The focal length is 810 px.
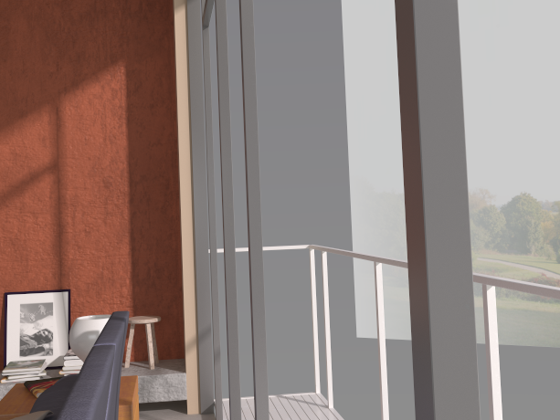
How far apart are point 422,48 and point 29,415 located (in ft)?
6.16

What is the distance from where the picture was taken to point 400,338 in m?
22.9

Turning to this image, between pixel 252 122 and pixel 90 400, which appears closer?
pixel 90 400

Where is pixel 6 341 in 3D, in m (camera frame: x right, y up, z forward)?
(-1.94, -0.93, 5.80)

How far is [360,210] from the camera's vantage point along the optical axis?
23526mm

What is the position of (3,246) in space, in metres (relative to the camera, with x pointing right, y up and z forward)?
(-2.00, -0.26, 5.87)

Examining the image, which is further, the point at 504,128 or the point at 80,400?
the point at 504,128

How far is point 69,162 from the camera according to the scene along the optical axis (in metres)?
5.94

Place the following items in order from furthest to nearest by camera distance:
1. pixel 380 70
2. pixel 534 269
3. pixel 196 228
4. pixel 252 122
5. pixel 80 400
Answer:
pixel 380 70 > pixel 534 269 > pixel 196 228 > pixel 252 122 > pixel 80 400

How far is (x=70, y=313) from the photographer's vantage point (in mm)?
5935

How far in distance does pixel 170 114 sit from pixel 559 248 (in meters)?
16.7

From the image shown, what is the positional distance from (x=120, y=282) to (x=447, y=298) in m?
5.54

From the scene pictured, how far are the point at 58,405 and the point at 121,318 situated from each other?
459 mm

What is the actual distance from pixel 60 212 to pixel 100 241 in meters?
0.36

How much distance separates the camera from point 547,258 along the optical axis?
818 inches

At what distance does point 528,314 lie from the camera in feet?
69.1

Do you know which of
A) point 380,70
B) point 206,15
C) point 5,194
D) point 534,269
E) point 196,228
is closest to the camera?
point 206,15

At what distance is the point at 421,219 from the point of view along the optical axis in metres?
0.62

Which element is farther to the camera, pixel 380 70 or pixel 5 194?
pixel 380 70

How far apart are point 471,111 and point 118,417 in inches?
779

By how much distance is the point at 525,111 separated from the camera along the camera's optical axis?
21.0 metres

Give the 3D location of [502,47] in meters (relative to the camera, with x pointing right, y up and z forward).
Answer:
(5.90, 4.29, 21.24)

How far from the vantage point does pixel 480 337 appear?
21.7 metres
